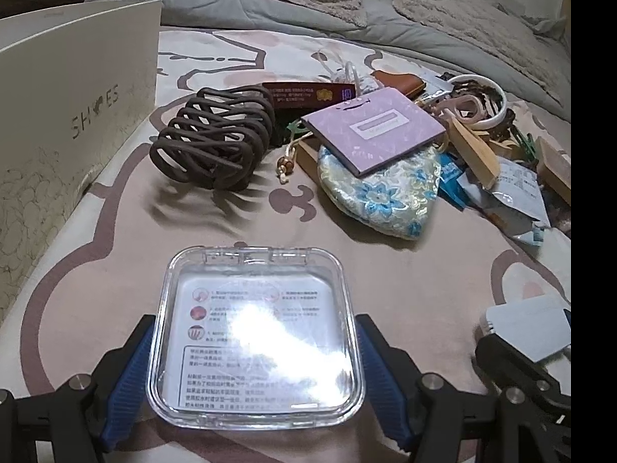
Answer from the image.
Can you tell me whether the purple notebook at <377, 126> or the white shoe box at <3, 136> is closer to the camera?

The white shoe box.

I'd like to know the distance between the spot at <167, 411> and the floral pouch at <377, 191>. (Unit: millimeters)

155 mm.

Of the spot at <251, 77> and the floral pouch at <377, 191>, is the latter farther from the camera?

No.

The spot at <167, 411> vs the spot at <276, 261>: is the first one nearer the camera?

Yes.

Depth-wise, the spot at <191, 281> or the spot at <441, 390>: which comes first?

The spot at <441, 390>.

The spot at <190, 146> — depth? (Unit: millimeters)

145 mm.

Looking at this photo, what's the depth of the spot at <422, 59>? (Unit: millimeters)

702 mm.

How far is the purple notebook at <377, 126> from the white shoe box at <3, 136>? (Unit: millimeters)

223 mm.

